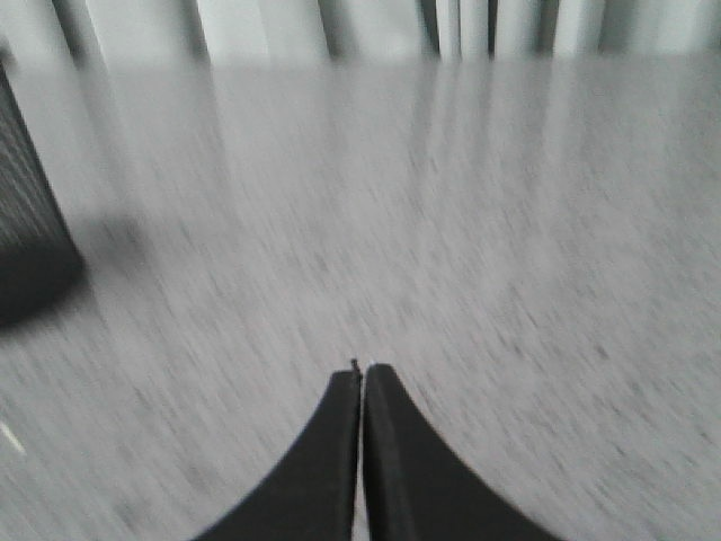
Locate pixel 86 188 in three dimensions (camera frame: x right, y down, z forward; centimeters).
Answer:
(-17.7, -4.4, 35.3)

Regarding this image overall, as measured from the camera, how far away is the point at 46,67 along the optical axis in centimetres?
61.0

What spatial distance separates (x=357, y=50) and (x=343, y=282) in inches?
17.05

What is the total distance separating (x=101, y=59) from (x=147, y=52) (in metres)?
0.056

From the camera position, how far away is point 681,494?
156 millimetres

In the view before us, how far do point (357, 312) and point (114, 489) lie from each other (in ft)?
0.355

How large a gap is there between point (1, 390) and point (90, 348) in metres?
0.033

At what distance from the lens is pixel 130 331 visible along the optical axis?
0.232 meters

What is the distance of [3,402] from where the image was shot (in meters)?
0.202

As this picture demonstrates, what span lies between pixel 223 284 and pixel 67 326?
6.7cm

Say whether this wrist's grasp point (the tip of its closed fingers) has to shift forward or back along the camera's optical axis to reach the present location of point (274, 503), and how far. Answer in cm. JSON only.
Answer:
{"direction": "back", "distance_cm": 4.9}

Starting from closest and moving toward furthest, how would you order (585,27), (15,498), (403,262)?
1. (15,498)
2. (403,262)
3. (585,27)

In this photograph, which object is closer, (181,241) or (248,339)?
(248,339)

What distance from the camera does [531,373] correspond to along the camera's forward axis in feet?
0.650

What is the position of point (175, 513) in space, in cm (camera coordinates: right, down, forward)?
(-5.5, 7.4, 16.1)

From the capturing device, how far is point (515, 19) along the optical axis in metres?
0.565

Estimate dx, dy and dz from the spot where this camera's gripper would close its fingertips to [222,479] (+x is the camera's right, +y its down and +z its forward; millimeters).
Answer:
(-44, 36, 53)

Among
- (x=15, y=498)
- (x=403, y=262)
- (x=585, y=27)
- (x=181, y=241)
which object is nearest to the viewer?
(x=15, y=498)

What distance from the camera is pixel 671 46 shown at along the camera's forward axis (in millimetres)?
552

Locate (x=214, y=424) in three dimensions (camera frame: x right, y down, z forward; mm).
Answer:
(-51, 56, 188)

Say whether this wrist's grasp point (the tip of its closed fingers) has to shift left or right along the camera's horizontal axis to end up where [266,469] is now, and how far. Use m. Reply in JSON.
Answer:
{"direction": "left", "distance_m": 0.031}

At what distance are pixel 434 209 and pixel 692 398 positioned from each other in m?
0.159

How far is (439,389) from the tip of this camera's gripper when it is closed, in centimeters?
8.3

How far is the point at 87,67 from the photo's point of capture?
60.2cm

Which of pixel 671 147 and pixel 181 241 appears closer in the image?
pixel 181 241

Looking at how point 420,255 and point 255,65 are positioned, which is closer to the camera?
point 420,255

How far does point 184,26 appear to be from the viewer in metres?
0.589
